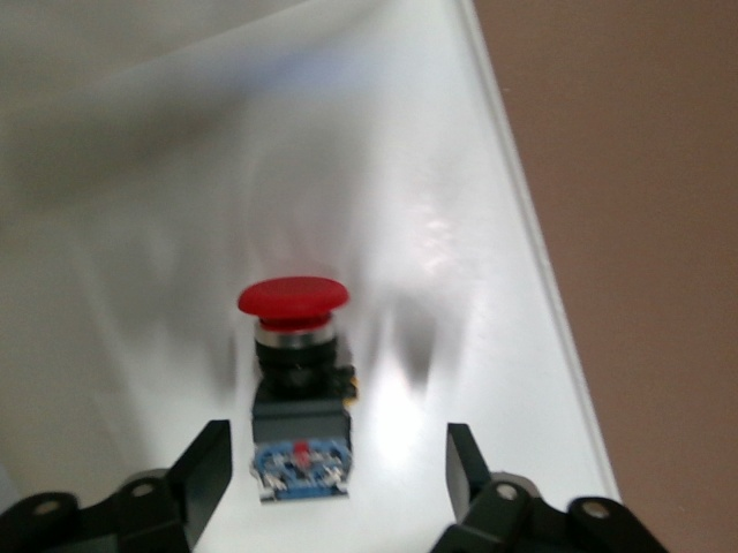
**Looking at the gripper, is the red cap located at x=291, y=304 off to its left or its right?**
I'd say left.

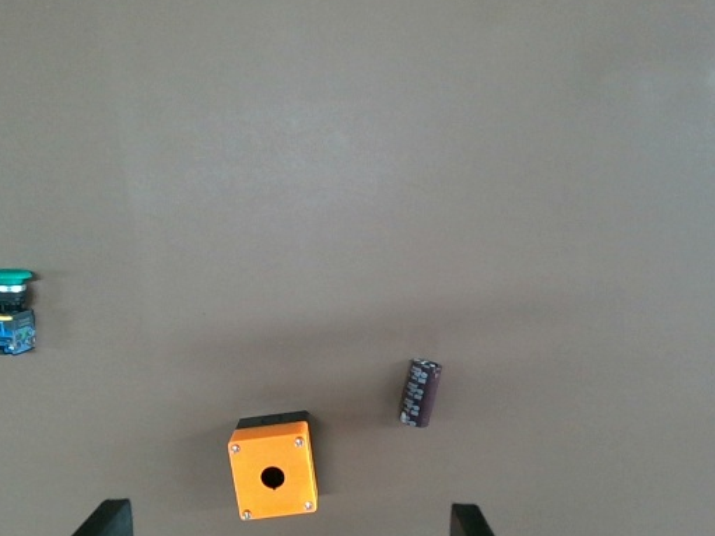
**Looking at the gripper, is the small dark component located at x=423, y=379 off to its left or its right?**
I'd say right.

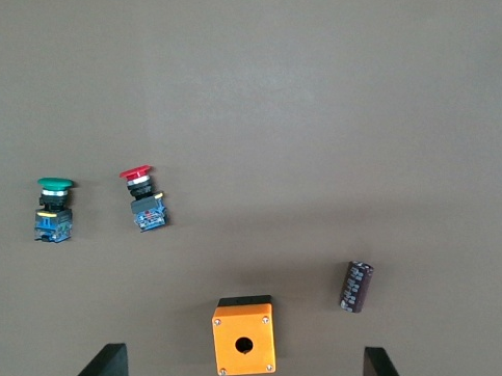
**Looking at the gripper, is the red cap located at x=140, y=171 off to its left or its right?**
I'd say left.

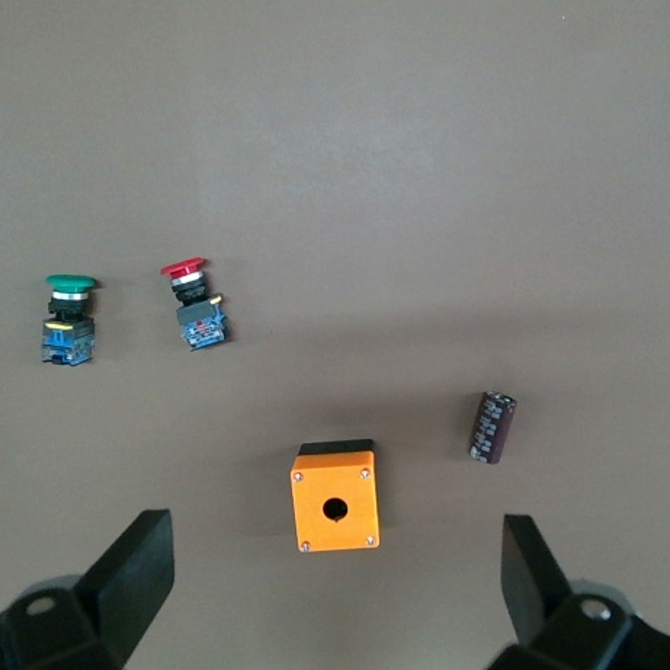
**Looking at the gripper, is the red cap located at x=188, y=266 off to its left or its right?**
I'd say left.

